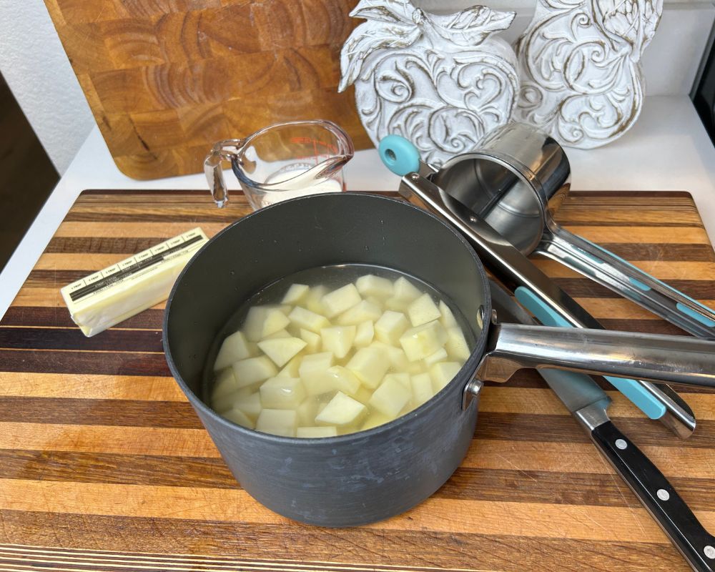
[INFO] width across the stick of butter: 37 millimeters
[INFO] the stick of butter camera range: 679 millimeters
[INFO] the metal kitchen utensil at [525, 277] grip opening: 89 millimeters
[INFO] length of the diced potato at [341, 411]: 30 millimeters
